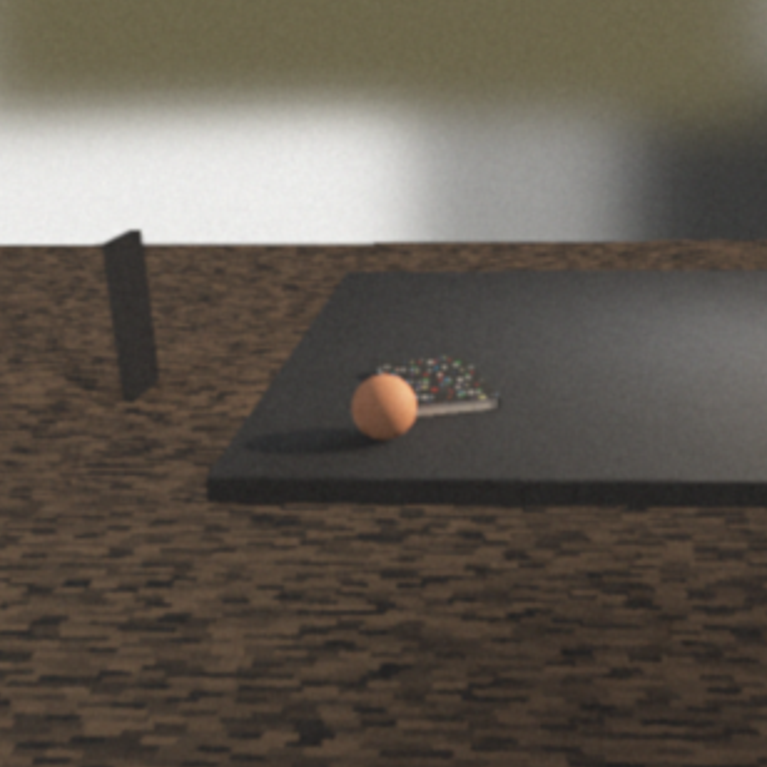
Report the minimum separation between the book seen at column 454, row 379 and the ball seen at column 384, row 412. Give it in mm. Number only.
29
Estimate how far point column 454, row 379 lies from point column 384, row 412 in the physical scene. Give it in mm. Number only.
200
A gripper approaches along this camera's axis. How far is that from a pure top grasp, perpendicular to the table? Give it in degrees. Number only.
71
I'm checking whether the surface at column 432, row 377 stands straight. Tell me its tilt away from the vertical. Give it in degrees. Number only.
90
